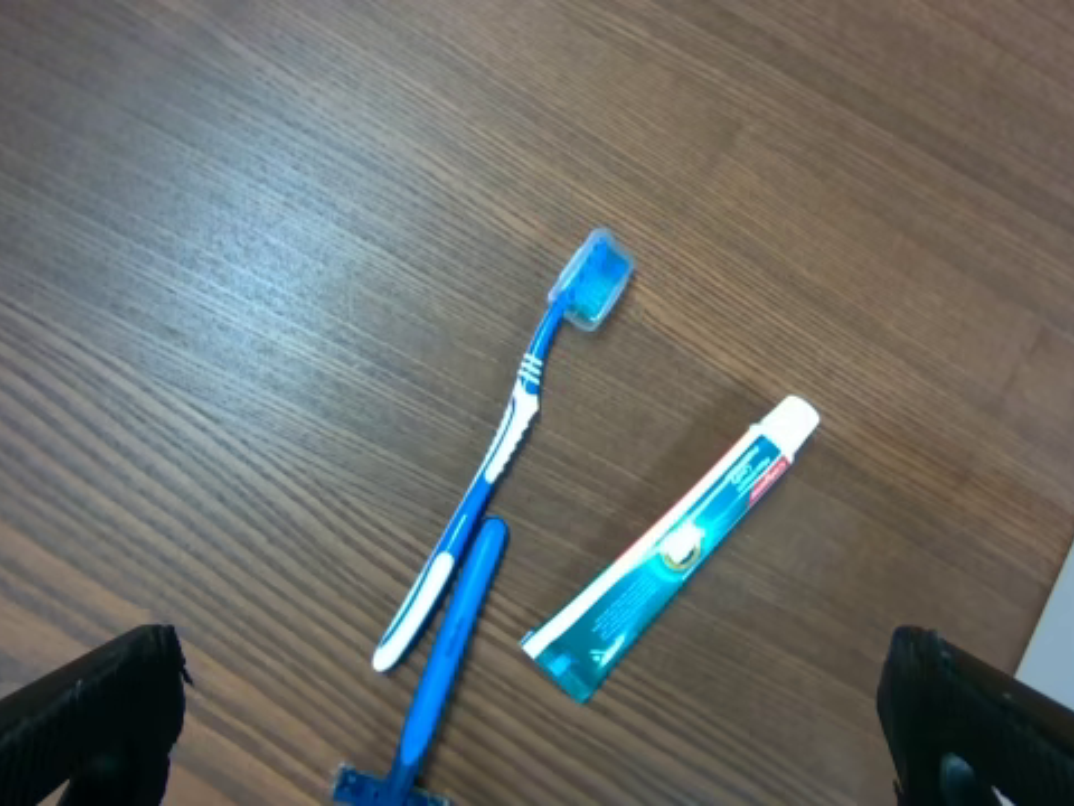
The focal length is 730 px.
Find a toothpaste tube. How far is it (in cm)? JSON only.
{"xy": [582, 641], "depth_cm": 27.3}
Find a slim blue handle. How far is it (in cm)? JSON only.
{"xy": [441, 668], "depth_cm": 26.0}
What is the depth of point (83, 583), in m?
0.259
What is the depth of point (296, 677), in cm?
26.5
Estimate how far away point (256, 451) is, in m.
0.272
